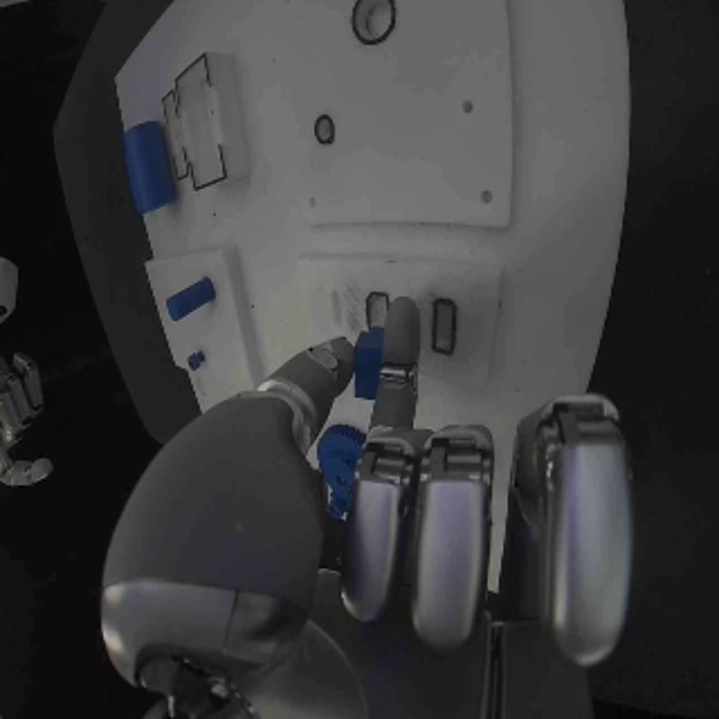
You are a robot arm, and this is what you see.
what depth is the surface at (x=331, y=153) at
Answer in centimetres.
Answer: That's 14.4 cm.
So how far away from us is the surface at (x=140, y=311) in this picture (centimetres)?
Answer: I'd say 35.9 cm.
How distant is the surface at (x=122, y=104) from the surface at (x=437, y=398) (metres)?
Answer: Approximately 0.361 m.
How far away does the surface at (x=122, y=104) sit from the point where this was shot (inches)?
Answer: The surface at (x=122, y=104) sits about 8.4 in away.
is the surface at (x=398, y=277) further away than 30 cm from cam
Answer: Nope.
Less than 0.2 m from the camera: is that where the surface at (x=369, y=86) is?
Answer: Yep.
